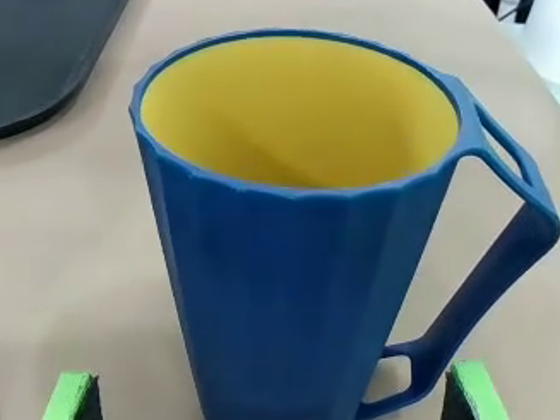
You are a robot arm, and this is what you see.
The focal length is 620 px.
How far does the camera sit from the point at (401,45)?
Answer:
~445 mm
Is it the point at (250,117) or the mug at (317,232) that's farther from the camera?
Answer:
The point at (250,117)
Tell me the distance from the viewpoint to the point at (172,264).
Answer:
~149 mm
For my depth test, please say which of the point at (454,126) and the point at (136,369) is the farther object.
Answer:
The point at (136,369)
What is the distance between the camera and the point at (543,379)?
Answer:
~221 mm
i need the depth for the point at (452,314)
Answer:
~186 mm
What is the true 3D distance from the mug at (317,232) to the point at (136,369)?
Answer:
~130 mm
